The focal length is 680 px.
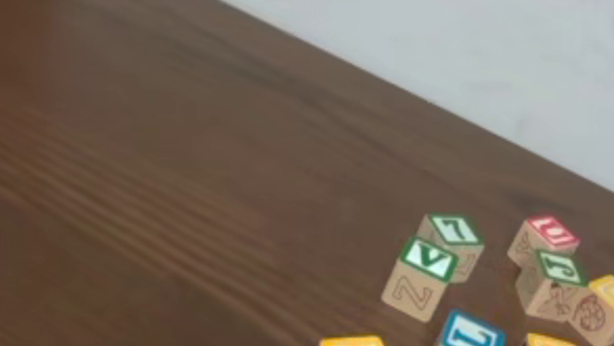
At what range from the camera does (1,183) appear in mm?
379

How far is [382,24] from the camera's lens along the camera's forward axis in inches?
24.49

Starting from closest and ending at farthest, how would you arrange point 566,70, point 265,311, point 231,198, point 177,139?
point 265,311
point 231,198
point 177,139
point 566,70

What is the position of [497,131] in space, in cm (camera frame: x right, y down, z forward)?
(17.6, -3.9, 61.1)

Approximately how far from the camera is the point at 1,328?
0.992 ft

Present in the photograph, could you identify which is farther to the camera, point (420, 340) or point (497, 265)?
point (497, 265)

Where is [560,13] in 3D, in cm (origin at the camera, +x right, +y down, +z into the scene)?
(21.2, -13.4, 55.1)

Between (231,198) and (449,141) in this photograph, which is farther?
(449,141)

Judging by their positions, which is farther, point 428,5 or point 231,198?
point 428,5

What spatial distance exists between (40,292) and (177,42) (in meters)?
0.298

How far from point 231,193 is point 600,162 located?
0.344m

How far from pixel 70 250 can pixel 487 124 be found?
1.283 ft

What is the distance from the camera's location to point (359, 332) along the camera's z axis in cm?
35.0

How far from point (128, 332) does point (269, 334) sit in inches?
2.47

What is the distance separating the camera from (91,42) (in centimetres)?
53.7

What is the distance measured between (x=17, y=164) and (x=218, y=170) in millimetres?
109

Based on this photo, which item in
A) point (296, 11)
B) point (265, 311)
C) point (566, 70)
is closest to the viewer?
point (265, 311)

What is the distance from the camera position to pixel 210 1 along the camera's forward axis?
0.675m

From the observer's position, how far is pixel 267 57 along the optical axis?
0.604 meters

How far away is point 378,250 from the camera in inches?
16.28

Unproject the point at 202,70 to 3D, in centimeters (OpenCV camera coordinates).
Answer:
(-7.7, -7.8, 55.0)

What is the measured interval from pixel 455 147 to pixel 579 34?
142 mm

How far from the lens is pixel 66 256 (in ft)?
1.133
